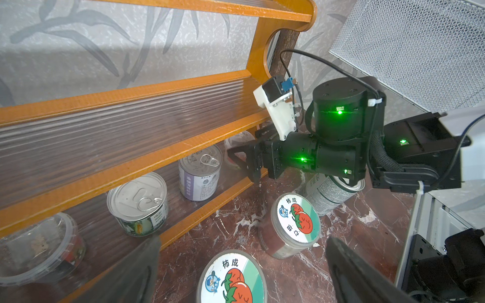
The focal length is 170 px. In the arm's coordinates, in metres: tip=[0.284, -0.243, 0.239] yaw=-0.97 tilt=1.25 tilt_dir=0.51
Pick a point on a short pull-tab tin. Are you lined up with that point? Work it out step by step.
Short pull-tab tin: at (208, 160)
Where the gripper would land if it went straight down: (209, 287)
Gap right in the picture ~ -0.025 m
Gap up in the picture ~ 0.162 m
Picture right, in the arm's axes = (cos(yaw), sin(yaw)) = (cos(-0.97), sin(-0.97)) = (0.565, -0.825)
Picture up, in the arm's axes = (-sin(yaw), cos(yaw)) = (0.825, 0.565)
Move = gap right * picture right + gap up * picture up = -0.025 * (0.565, -0.825) + 0.162 * (0.825, 0.565) = (0.120, 0.112) m
Target = tip + move = (0.284, -0.243) + (0.120, 0.112) = (0.404, -0.131) m
Distance to move = sqrt(0.120**2 + 0.112**2) = 0.164 m
Lined up (within 0.02 m)? 0.164 >= 0.02, so no
